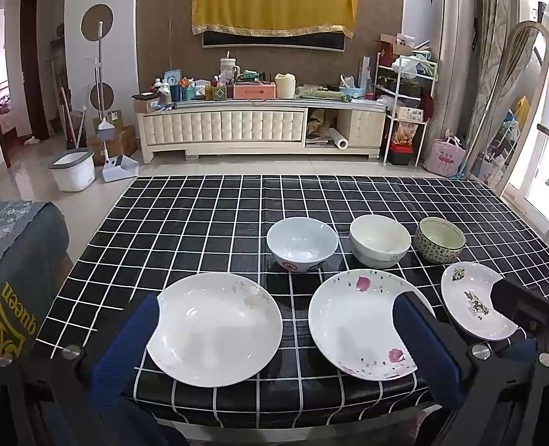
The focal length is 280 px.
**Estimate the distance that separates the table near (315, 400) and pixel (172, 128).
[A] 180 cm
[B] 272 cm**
A

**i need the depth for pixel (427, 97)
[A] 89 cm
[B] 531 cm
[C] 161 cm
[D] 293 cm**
C

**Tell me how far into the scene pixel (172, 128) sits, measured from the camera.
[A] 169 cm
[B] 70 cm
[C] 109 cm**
A

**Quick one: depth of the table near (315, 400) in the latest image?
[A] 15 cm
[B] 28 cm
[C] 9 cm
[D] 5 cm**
B

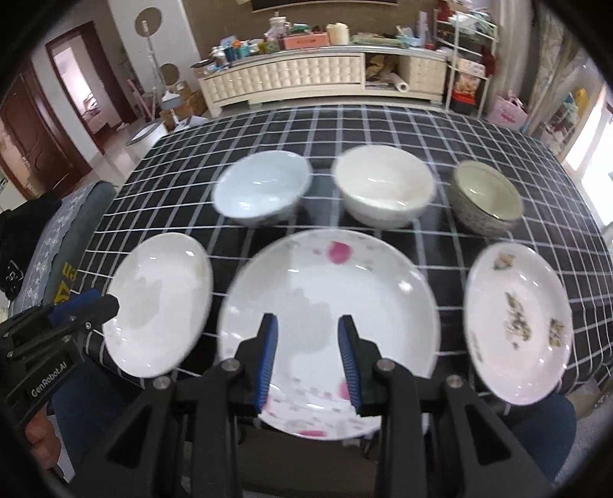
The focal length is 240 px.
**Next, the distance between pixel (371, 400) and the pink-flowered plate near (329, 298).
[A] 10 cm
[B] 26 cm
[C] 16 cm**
C

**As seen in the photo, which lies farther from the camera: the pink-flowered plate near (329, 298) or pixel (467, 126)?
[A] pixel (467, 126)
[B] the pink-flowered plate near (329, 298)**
A

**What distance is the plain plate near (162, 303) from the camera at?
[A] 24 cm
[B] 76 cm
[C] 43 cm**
A

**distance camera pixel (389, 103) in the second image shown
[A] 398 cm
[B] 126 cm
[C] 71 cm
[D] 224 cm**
B

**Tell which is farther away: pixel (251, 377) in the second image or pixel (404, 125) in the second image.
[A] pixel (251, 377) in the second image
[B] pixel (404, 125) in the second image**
B

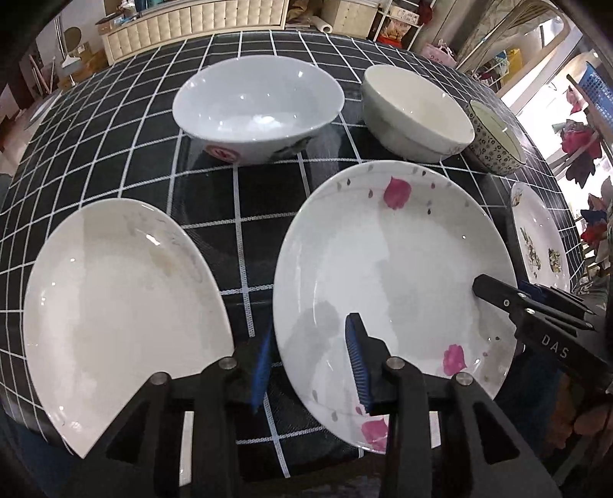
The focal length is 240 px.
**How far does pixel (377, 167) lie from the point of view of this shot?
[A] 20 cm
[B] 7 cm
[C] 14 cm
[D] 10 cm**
C

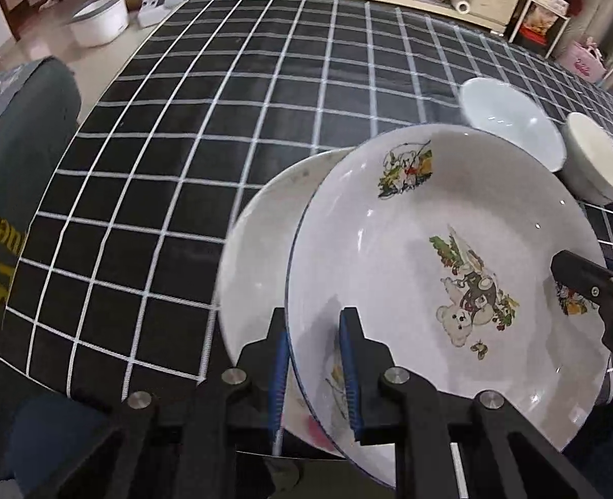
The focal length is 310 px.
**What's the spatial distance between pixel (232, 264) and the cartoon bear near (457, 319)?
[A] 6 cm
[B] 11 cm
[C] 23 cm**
B

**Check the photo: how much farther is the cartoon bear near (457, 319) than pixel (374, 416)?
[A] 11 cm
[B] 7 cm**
B

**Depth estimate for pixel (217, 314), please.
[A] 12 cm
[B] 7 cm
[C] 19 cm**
C

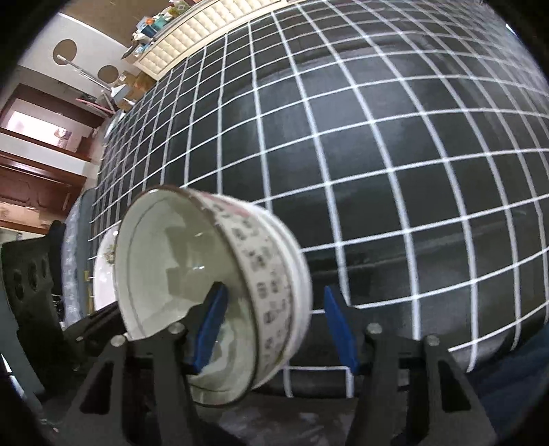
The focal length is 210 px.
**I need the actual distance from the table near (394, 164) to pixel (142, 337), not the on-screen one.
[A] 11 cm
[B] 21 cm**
B

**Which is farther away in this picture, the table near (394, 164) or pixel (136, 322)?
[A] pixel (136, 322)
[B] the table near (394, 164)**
B

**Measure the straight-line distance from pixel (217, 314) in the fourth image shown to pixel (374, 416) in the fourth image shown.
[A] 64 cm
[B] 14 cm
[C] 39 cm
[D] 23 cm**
B

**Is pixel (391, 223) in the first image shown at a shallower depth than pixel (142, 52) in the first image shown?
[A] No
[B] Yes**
B

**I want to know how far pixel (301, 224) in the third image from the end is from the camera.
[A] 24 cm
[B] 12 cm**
B

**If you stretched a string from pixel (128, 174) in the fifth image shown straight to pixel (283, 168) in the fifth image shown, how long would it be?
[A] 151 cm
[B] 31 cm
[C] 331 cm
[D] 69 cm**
B

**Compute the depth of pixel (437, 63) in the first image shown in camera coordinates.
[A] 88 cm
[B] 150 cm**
B

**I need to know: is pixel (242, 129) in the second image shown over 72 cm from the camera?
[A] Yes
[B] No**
B

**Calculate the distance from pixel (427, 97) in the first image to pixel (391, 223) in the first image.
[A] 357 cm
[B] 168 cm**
B

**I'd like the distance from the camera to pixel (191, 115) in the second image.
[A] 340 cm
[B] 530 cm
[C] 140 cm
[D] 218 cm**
C

